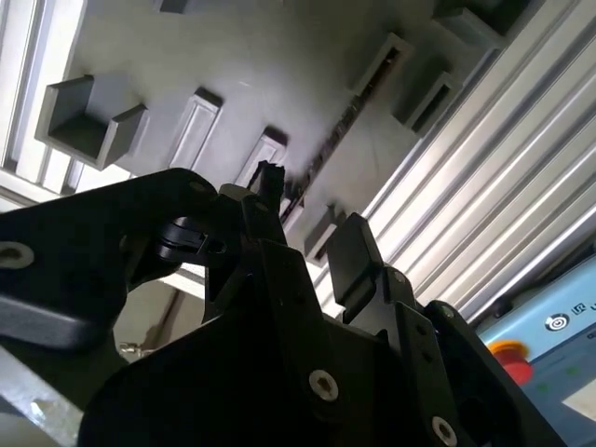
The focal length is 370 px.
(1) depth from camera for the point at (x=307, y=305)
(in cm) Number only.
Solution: 8.0
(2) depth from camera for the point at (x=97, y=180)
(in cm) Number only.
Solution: 26.0
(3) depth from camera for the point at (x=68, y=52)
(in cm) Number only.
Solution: 21.9
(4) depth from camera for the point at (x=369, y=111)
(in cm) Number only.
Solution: 22.8
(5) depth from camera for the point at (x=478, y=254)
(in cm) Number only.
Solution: 28.9
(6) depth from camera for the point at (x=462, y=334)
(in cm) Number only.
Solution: 10.1
